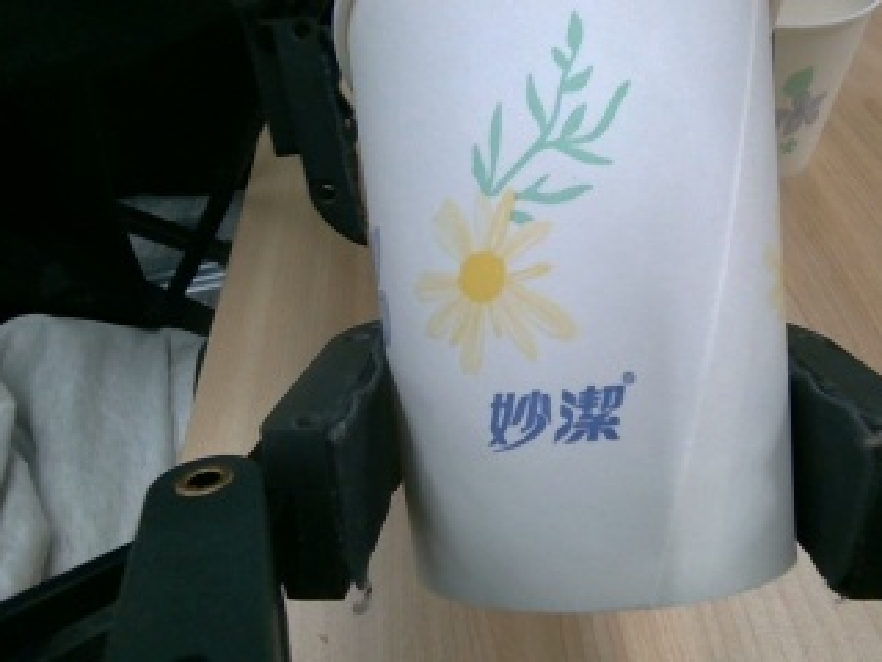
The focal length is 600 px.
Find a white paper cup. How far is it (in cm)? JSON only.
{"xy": [569, 158], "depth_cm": 6.7}
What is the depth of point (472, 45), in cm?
6.6
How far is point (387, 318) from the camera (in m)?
0.08
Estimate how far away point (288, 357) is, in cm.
25.6
